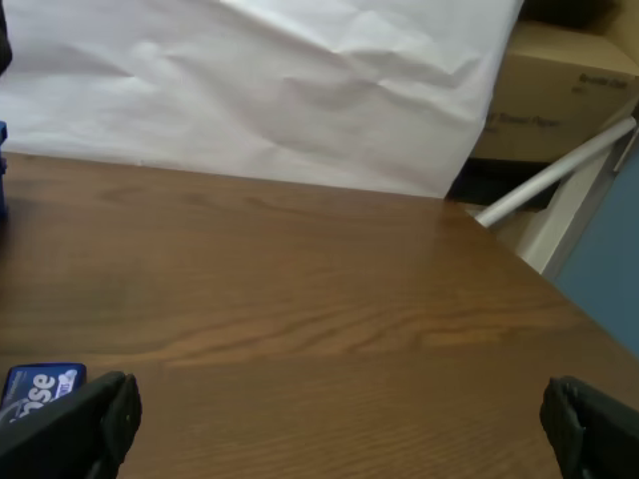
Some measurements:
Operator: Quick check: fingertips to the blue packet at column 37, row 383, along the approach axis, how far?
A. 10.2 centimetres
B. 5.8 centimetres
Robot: A. 10.2 centimetres
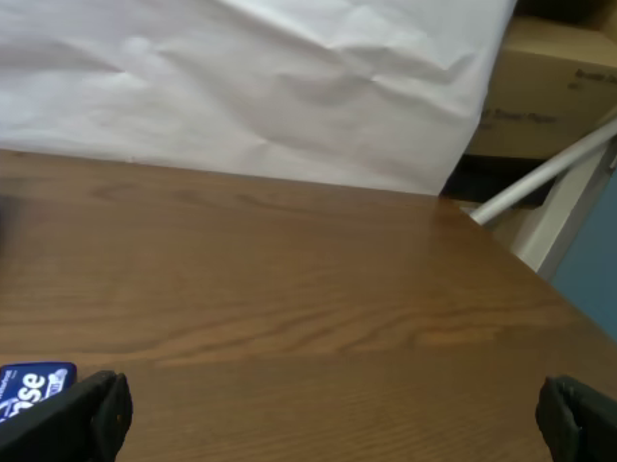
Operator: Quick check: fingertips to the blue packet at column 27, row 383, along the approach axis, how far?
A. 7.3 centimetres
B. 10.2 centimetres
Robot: B. 10.2 centimetres
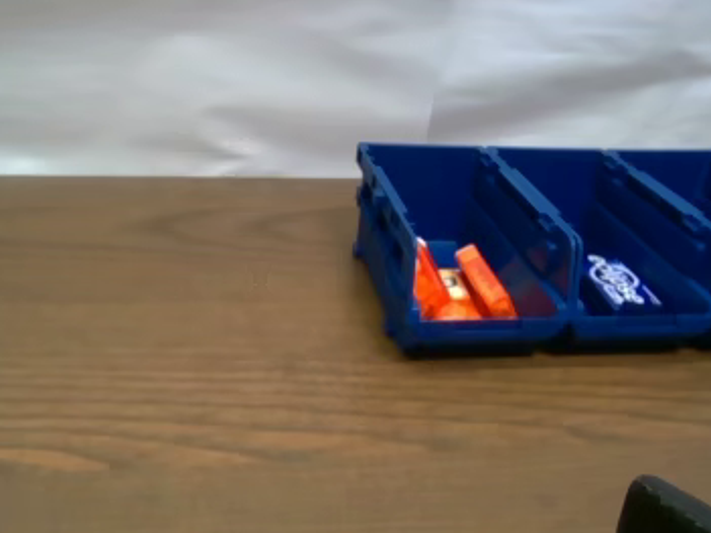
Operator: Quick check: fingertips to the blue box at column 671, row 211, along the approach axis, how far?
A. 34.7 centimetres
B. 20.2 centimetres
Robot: A. 34.7 centimetres
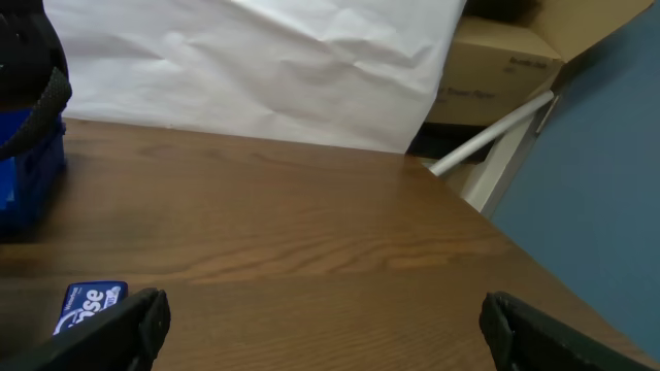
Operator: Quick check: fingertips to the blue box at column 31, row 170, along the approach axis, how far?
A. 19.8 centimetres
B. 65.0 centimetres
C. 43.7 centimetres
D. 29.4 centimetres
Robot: A. 19.8 centimetres
